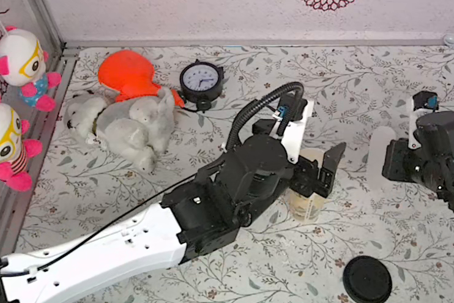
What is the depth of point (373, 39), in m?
1.280
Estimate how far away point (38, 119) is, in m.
1.140
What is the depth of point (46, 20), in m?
1.190
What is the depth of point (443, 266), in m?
0.867
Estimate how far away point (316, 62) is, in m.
1.205
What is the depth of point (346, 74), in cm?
117.5
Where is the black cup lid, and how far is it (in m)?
(367, 279), 0.838 m
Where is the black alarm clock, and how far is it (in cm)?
(202, 82), 111.8 cm
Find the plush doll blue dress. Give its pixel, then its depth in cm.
(21, 60), 94.7 cm
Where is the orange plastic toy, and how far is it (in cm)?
(130, 73), 108.1 cm
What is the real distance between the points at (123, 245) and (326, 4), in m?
0.882
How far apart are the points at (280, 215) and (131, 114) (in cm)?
37.3
